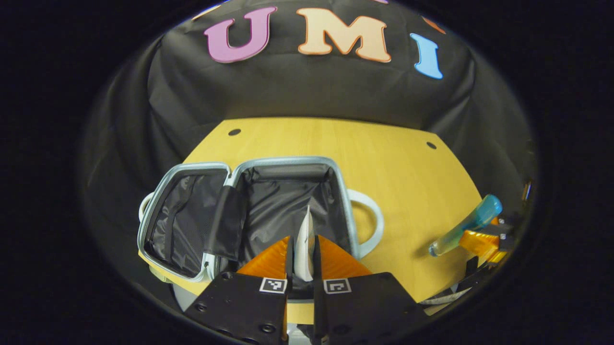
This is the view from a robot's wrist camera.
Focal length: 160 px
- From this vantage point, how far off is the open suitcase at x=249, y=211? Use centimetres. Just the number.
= 29.6
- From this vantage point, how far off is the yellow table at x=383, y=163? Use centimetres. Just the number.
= 42.4
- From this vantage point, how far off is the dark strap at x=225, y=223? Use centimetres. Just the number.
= 21.9
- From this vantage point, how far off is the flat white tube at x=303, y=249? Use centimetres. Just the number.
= 10.3
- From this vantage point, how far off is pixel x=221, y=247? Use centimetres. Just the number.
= 18.4
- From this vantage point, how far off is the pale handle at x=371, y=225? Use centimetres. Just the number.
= 28.2
